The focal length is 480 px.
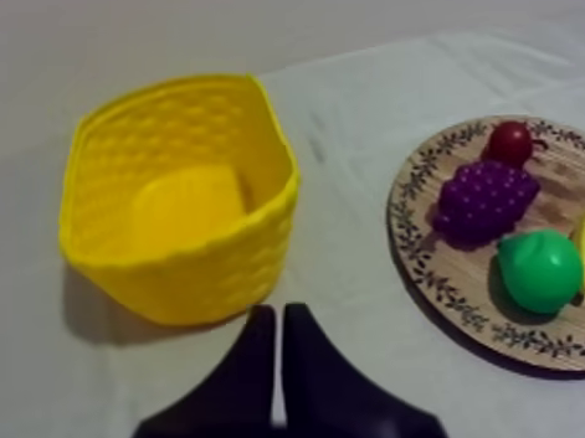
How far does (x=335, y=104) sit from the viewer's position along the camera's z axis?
60.5 cm

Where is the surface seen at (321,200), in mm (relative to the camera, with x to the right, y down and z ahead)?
(29, -19, 493)

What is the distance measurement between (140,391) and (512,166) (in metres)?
0.42

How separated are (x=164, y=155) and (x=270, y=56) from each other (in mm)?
245

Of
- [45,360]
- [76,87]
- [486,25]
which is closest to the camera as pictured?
[45,360]

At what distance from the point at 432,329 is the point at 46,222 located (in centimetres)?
43.7

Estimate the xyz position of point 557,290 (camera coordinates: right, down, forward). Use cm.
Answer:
(20.9, 5.6, 33.4)

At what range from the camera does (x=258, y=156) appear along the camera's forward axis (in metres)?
0.48

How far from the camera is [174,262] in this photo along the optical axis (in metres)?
0.31

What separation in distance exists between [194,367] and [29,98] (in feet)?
1.47

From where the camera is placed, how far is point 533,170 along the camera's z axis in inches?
19.27

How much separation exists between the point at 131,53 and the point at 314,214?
1.119 ft

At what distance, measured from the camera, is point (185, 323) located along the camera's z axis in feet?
1.29

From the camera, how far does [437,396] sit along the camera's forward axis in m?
0.34

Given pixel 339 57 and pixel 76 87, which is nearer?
pixel 76 87

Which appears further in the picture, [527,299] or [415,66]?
[415,66]

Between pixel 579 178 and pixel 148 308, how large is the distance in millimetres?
466

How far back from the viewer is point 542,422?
0.31 m

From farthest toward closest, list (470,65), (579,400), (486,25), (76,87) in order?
(486,25) → (470,65) → (76,87) → (579,400)

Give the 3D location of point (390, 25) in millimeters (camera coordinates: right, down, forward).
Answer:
(155, -300, 693)

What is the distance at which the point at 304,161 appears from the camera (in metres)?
0.54

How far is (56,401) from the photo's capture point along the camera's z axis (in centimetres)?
36.2

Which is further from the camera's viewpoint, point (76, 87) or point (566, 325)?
point (76, 87)
